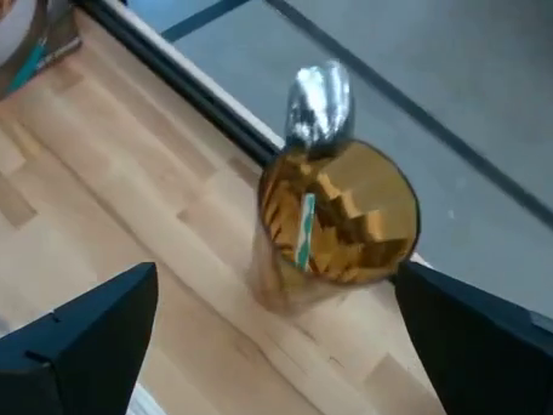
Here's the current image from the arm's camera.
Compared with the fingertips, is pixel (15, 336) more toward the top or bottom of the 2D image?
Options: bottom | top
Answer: bottom
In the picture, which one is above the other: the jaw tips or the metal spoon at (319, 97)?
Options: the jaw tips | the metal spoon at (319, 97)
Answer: the metal spoon at (319, 97)
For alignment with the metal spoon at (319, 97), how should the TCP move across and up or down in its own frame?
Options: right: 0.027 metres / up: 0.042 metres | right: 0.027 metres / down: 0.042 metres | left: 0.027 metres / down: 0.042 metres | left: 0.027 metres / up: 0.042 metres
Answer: right: 0.027 metres / up: 0.042 metres
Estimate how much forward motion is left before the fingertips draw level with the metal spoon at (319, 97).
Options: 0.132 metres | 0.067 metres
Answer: 0.132 metres
